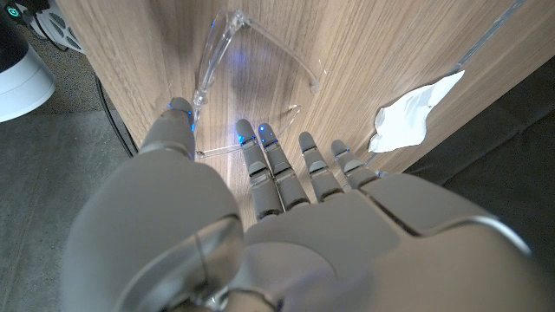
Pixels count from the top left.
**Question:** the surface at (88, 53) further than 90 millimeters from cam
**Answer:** Yes.

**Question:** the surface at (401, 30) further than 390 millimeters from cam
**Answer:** No.

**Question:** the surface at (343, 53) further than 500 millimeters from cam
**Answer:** No.

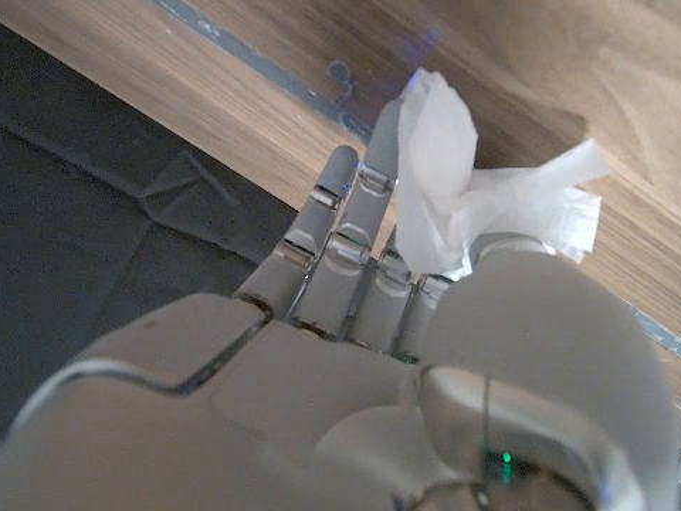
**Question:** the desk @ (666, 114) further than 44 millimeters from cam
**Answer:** Yes.

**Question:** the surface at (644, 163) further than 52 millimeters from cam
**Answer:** Yes.

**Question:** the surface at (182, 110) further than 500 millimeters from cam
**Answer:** No.

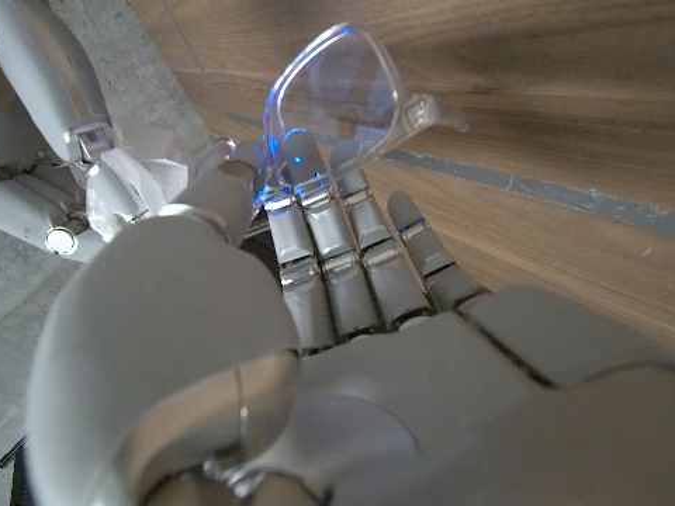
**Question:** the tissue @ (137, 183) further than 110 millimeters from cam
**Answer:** Yes.

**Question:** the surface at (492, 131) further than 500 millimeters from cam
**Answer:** No.

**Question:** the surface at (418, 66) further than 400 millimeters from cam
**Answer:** No.

